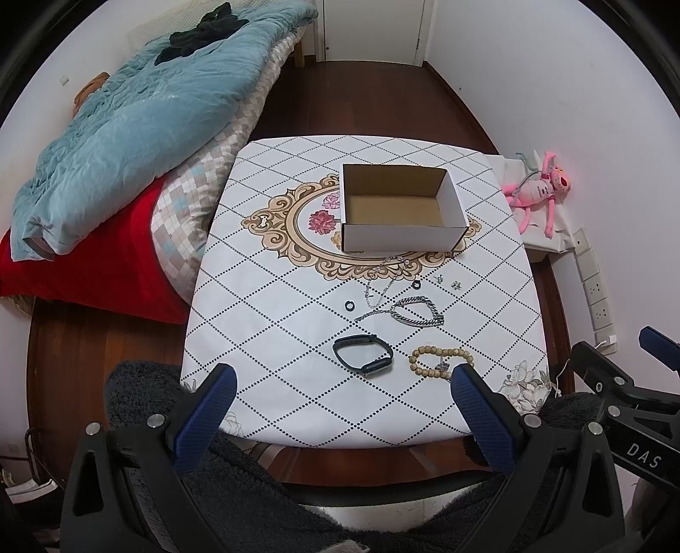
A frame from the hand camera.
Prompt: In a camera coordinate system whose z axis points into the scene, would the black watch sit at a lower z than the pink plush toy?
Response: yes

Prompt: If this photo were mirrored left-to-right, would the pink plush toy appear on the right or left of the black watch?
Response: left

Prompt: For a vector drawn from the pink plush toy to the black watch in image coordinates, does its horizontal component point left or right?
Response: left

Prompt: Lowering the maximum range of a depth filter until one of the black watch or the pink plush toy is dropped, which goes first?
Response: the pink plush toy

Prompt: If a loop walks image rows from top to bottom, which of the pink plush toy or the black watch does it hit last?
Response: the black watch

